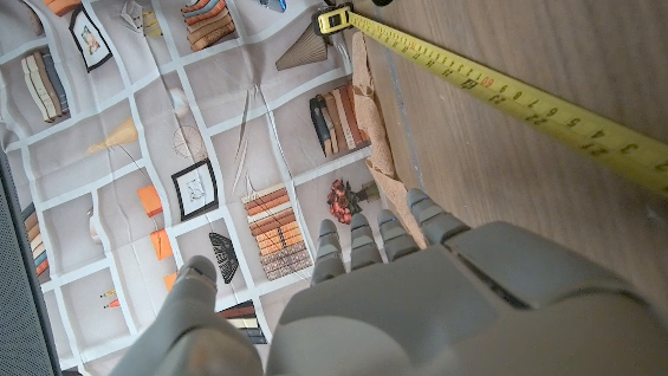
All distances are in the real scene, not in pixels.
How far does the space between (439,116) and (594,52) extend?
0.132m

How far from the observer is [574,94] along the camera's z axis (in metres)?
0.109

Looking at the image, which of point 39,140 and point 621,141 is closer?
point 621,141

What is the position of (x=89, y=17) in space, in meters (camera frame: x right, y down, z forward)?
(-0.558, -0.357, 0.587)

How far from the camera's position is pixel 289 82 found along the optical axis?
1.958 ft

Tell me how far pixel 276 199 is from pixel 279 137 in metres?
0.127

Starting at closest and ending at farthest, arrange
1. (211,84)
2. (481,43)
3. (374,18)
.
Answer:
(481,43) < (374,18) < (211,84)

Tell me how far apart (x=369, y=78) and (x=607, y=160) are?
0.380 m

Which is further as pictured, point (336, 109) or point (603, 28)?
point (336, 109)

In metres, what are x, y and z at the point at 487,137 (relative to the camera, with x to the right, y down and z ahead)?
(0.096, -0.029, 0.171)

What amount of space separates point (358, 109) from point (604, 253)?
1.305ft

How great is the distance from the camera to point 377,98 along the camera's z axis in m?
0.422

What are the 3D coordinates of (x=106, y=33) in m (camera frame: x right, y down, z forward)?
(-0.517, -0.322, 0.587)

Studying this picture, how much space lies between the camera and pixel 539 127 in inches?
4.44

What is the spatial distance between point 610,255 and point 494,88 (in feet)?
0.277

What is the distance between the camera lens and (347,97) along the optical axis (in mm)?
592

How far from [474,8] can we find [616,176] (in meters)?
0.106

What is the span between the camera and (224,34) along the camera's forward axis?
0.597m

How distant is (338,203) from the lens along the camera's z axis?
58.8 cm

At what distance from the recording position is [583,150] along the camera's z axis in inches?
3.80

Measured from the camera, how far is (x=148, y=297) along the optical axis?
23.18 inches

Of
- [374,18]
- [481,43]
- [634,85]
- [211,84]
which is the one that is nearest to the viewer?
[634,85]

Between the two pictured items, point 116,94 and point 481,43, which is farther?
point 116,94
